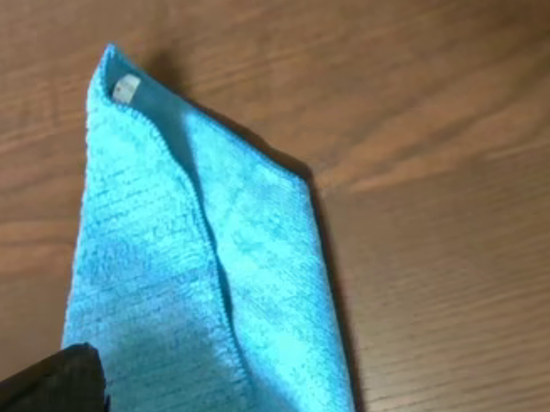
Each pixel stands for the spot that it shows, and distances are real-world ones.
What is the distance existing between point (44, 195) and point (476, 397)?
0.903ft

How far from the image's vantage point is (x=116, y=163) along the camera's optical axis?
0.322m

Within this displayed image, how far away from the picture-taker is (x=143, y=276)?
1.042 ft

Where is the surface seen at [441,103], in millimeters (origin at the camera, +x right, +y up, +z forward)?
(88, 54, 278)

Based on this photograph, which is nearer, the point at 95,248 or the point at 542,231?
the point at 542,231

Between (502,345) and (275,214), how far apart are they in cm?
13.4

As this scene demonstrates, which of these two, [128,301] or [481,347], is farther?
[128,301]

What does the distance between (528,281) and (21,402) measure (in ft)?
0.785

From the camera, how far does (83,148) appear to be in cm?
34.8

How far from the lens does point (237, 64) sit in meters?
0.319

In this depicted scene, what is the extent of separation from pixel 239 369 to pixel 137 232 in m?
0.096

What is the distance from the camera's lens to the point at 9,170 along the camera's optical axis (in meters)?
0.364

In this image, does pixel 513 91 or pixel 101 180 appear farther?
pixel 101 180

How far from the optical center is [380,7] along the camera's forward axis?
29.3cm

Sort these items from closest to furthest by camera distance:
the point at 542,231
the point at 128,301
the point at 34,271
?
the point at 542,231, the point at 128,301, the point at 34,271

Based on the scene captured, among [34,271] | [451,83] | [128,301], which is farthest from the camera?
[34,271]

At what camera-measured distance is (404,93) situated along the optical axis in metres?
0.285

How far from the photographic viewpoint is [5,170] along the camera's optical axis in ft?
1.198

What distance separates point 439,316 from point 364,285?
0.139 ft

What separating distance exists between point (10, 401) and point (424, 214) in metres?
0.228

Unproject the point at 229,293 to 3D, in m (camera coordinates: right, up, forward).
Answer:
(-0.023, -0.047, 0.302)

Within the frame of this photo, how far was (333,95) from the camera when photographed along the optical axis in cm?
29.8

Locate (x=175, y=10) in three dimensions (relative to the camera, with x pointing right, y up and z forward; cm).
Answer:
(-5.8, 11.7, 33.5)
